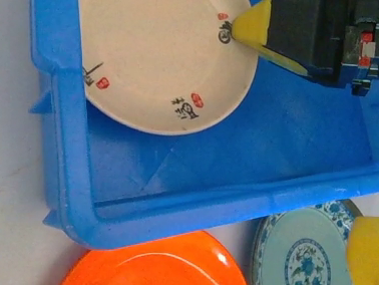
[request] Please report the distance between the fingertips and the plate at (158, 42). Roughly is fine. Tell me briefly.
[reply] 0.20 meters in a straight line.
